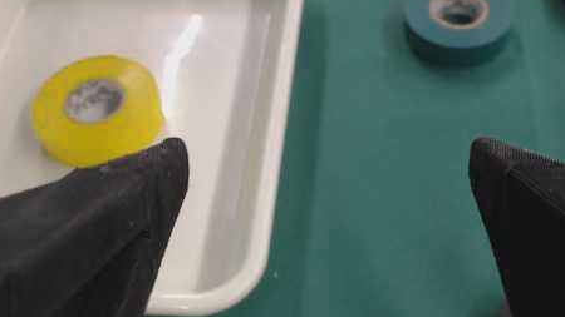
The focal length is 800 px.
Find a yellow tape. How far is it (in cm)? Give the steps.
Pixel: (98, 109)
Edges: (36, 130), (157, 89)
Size in the image = √((157 − 36)² + (130 − 89)²) = 128 px
Actual size ≈ 7.4 cm
Distance = focal length × actual size / size in the image = 800 × 7.4 / 128 = 46.2 cm
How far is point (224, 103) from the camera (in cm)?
50.6
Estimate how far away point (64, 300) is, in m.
0.10
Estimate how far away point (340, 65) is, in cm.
52.3
